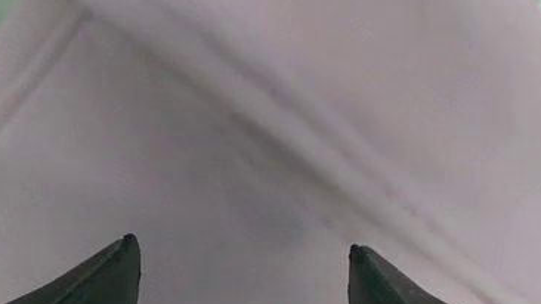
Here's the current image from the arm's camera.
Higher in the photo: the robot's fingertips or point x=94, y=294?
The robot's fingertips.

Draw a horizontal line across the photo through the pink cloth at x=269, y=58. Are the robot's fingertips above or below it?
Below.

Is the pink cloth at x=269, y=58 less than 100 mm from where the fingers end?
Yes.

